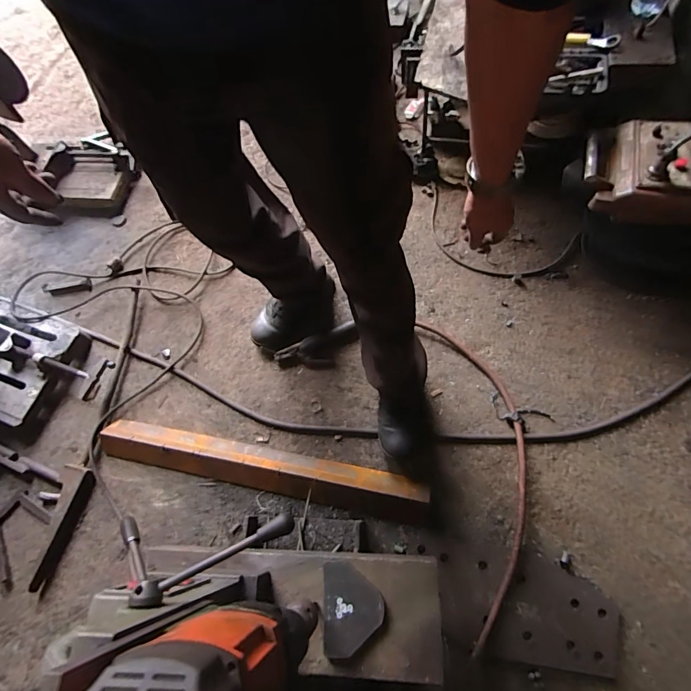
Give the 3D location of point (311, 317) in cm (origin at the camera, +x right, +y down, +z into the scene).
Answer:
(-9.3, -7.7, 109.5)

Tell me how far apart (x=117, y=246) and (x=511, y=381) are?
4.088 feet

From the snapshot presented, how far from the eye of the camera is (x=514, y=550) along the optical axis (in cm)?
84.6

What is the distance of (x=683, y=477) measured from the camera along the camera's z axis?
860mm

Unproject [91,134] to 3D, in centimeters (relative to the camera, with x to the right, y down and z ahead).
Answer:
(-93.4, -77.6, 147.7)

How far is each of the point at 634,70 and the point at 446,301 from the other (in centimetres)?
75.1

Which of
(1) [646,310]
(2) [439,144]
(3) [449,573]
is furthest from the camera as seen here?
(2) [439,144]

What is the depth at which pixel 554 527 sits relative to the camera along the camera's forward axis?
0.86m

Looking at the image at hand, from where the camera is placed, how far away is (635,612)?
2.562ft

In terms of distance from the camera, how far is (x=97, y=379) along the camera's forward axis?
1.03 m

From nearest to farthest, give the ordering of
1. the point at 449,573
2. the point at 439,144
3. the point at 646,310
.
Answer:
the point at 449,573
the point at 646,310
the point at 439,144

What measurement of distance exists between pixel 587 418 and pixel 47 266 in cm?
160.2

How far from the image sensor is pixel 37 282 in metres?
1.25

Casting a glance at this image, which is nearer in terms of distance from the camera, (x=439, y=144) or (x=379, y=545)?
(x=379, y=545)

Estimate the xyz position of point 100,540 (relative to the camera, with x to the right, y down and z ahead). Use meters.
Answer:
(-0.582, 0.463, 0.957)

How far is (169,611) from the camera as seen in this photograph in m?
0.48

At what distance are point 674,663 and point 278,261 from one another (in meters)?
1.09

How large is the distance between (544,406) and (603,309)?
306mm

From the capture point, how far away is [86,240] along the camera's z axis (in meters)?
1.32

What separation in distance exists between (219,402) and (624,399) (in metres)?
1.00

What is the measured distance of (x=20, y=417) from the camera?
1.03m

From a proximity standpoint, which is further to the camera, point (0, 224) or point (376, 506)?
point (0, 224)

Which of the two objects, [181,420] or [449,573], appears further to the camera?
[181,420]
